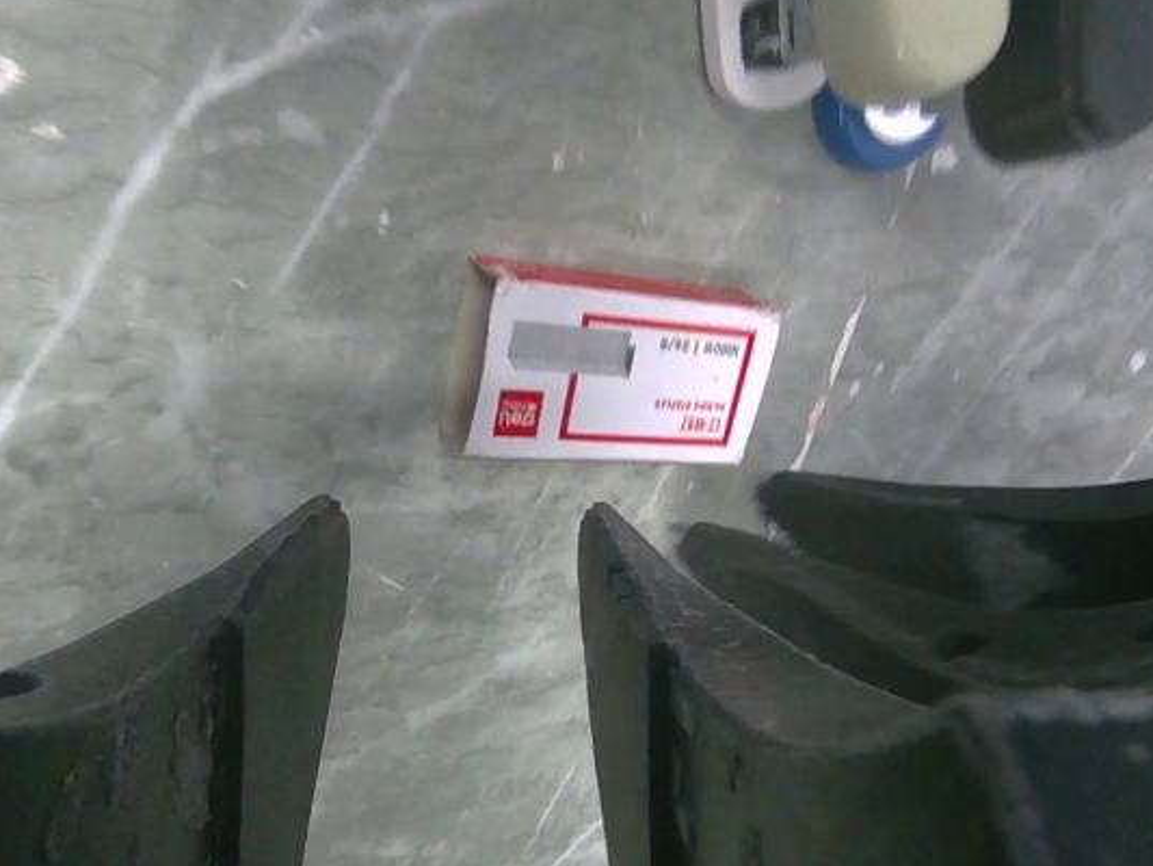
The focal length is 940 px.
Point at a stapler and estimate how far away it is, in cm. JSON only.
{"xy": [881, 35], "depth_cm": 15.0}
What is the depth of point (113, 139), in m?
0.158
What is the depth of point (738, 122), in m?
0.203
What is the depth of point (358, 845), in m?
0.229
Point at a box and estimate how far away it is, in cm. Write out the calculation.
Pixel: (617, 364)
Edges: (599, 459), (623, 274)
Apparent span = √((623 − 599)² + (459 − 274)²) = 187 px
True span ≈ 3.9 cm
Distance = focal length × true span ÷ apparent span = 940 × 3.9 ÷ 187 = 19.6 cm
